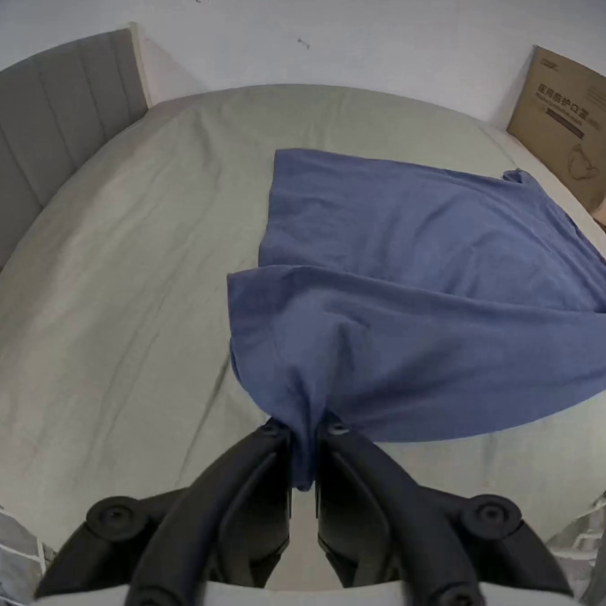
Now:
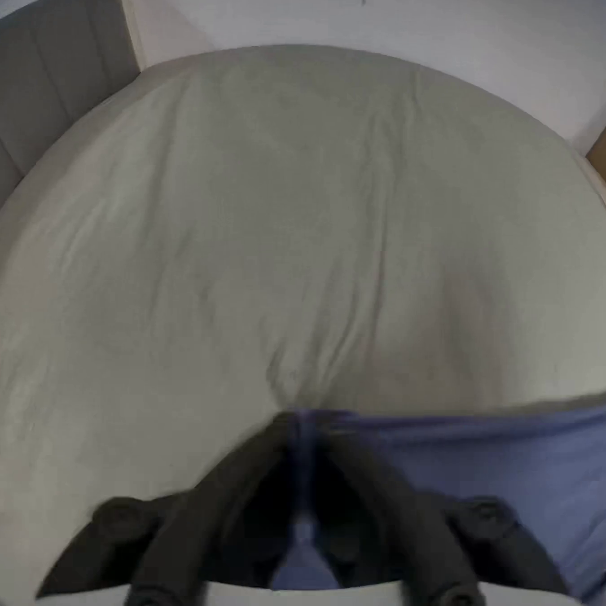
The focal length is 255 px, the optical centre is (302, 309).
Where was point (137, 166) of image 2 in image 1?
[187, 144]
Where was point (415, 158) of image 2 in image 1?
[340, 131]
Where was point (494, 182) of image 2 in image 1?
[389, 136]
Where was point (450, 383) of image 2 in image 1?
[358, 188]
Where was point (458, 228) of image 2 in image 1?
[360, 150]
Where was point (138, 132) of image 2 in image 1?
[177, 132]
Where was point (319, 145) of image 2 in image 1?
[289, 130]
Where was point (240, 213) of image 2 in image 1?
[255, 152]
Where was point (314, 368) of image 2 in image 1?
[295, 185]
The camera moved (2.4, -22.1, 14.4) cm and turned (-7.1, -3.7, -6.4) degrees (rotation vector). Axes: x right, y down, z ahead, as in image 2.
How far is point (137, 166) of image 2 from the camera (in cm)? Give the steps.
In image 1: (187, 144)
Lens distortion: too large to triangulate
Depth by eye ≈ 20.5 cm
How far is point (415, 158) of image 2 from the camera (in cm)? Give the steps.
In image 1: (340, 131)
Lens distortion: too large to triangulate
Depth by eye ≈ 20.6 cm
